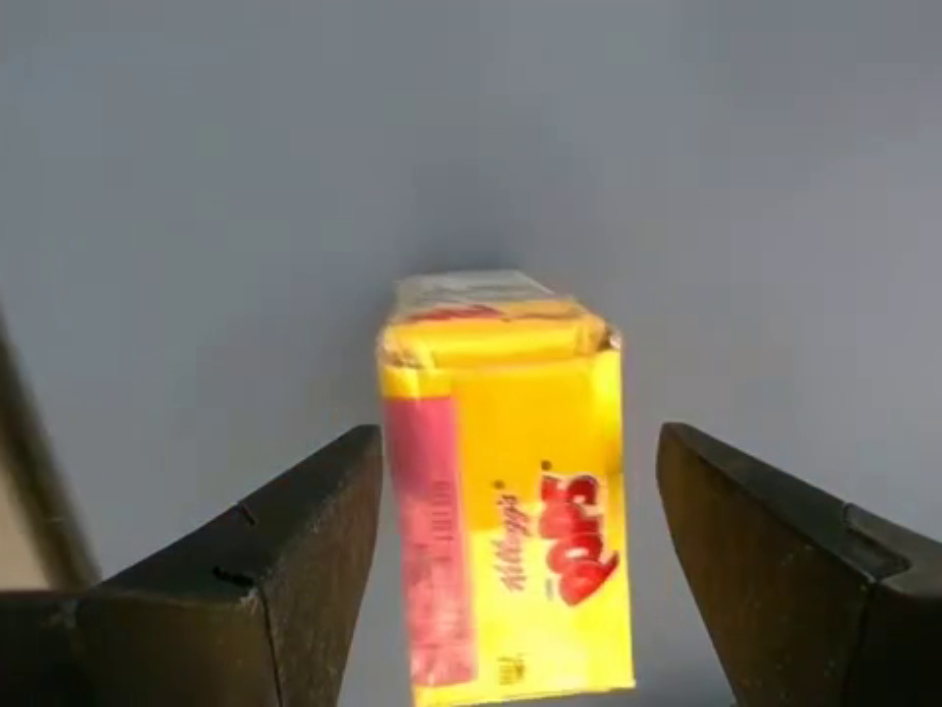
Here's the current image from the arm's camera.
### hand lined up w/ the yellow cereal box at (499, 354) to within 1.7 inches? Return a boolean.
True

